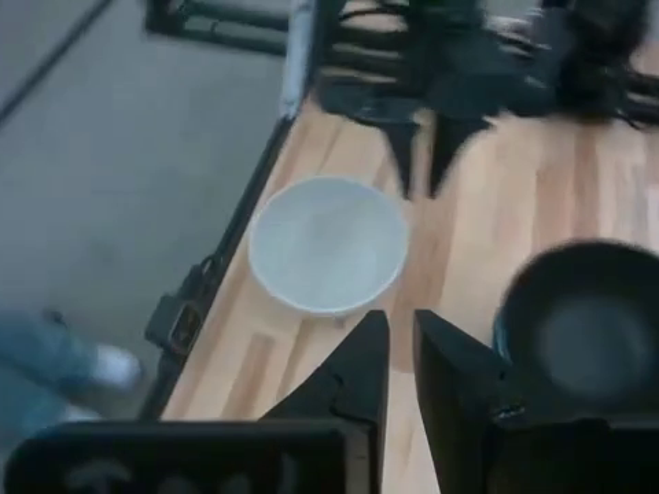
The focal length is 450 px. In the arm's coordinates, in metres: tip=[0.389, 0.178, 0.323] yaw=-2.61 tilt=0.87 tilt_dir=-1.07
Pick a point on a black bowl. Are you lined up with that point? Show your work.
Black bowl: at (611, 331)
Where the gripper would land if lowered straight down: (355, 449)
Offset right in the picture ≈ 0.212 m
Offset up in the picture ≈ 0.084 m
Picture right, in the arm's axes = (cos(yaw), sin(yaw)) = (cos(-2.61), sin(-2.61)) = (-0.862, -0.507)
Picture up, in the arm's axes = (-sin(yaw), cos(yaw)) = (0.507, -0.862)
Move = offset right · picture right + offset up · picture up = 0.212 · (-0.862, -0.507) + 0.084 · (0.507, -0.862) = (-0.140, -0.180) m
New position = tip + move = (0.389, 0.178) + (-0.140, -0.180) = (0.249, -0.002) m
Length of the move = √((-0.140)² + (-0.180)²) = 0.228 m
Lined up (within 0.02 m)? 0.228 ≥ 0.02, so no
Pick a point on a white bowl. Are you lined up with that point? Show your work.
White bowl: at (328, 247)
Where the gripper would land if lowered straight down: (355, 449)
Offset right in the picture ≈ -0.030 m
Offset up in the picture ≈ 0.203 m
Picture right, in the arm's axes = (cos(yaw), sin(yaw)) = (cos(-2.61), sin(-2.61)) = (-0.862, -0.507)
Picture up, in the arm's axes = (-sin(yaw), cos(yaw)) = (0.507, -0.862)
Move = offset right · picture right + offset up · picture up = -0.030 · (-0.862, -0.507) + 0.203 · (0.507, -0.862) = (0.129, -0.160) m
New position = tip + move = (0.389, 0.178) + (0.129, -0.160) = (0.518, 0.018) m
Length of the move = √(0.129² + (-0.160)²) = 0.206 m
Lined up (within 0.02 m)? 0.206 ≥ 0.02, so no
